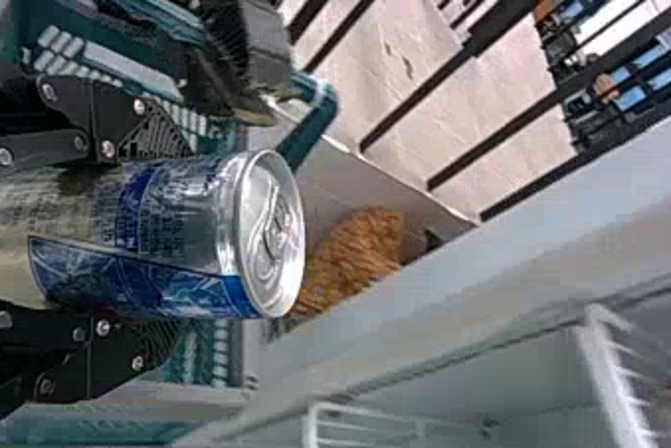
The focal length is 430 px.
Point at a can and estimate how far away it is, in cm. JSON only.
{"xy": [157, 238], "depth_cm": 12.0}
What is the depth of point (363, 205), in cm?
132.7
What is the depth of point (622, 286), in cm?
26.1
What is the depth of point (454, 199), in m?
1.38
